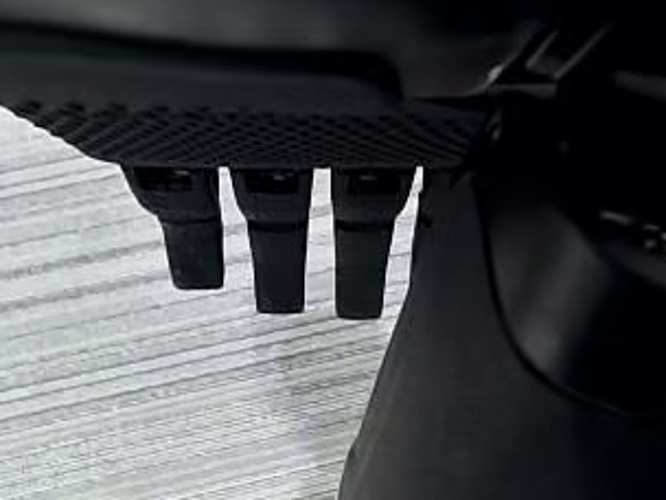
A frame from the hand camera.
> How much distance lies between pixel column 231, row 490 and pixel column 31, row 218, point to point?
1) 28.5 centimeters
2) 48.3 centimeters
1) 28.5 centimeters
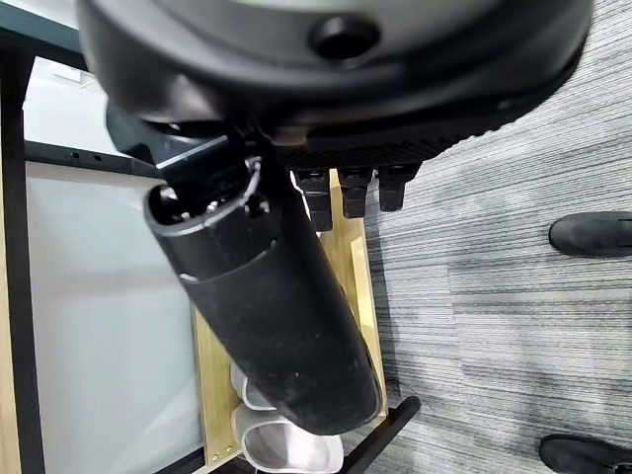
> How much distance lies between pixel column 394, row 311 and pixel column 561, row 270, point to point?
1) 49.3 centimeters
2) 32.1 centimeters
3) 20.9 centimeters
4) 75.7 centimeters
2) 32.1 centimeters
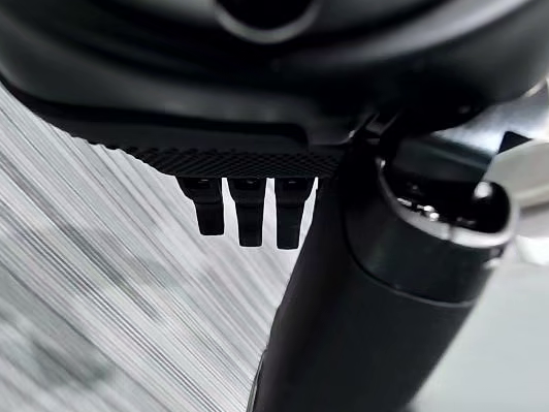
> How much distance lies between pixel column 335, row 404 and pixel column 175, row 355, point to point?
1) 28.8 centimeters
2) 60.5 centimeters
1) 28.8 centimeters
